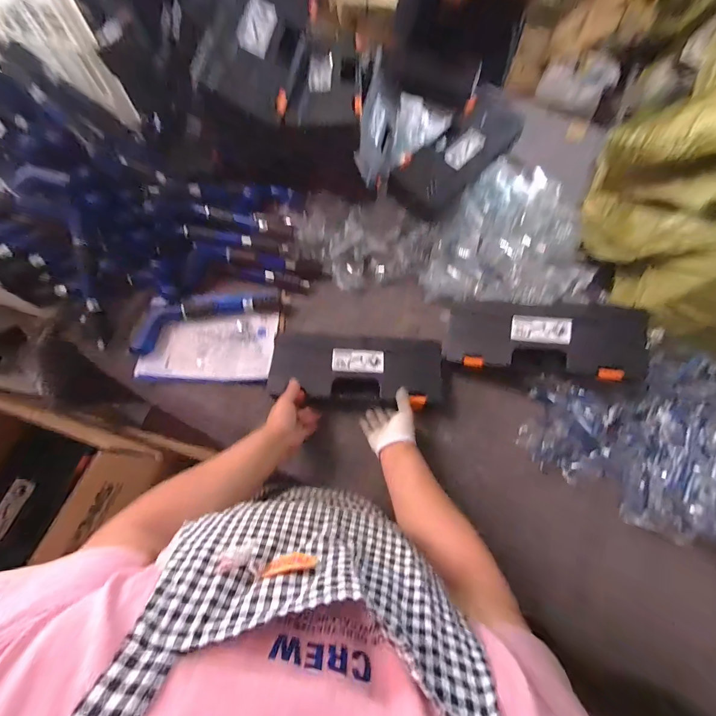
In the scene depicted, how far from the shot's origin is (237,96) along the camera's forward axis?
554 mm

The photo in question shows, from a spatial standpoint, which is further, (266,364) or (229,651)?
(266,364)

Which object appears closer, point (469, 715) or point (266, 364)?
point (469, 715)

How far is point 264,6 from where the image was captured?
58.7 cm

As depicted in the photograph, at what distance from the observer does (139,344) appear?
699 millimetres

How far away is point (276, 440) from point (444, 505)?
268mm

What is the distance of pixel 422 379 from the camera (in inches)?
25.93

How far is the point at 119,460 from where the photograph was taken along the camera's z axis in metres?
0.515

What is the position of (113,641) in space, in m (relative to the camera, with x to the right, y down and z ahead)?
(-0.134, 0.155, 0.185)

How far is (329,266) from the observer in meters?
0.772

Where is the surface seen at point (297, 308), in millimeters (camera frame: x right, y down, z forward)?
(-137, -112, 764)

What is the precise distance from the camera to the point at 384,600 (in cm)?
25.4

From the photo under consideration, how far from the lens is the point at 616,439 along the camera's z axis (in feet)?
2.012

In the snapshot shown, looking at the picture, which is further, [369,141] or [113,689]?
[369,141]

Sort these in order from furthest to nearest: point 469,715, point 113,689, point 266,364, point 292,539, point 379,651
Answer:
1. point 266,364
2. point 292,539
3. point 379,651
4. point 469,715
5. point 113,689

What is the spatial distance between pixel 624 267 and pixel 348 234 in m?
0.609

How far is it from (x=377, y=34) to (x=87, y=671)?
81.95 inches

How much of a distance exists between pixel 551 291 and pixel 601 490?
0.409 meters

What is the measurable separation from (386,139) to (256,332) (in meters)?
0.560

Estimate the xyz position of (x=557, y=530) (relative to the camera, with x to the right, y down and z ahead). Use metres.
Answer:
(0.384, 0.331, 0.650)

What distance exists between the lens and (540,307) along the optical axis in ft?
2.347

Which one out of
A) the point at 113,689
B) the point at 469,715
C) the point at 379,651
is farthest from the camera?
the point at 379,651

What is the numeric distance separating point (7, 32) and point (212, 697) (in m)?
1.124
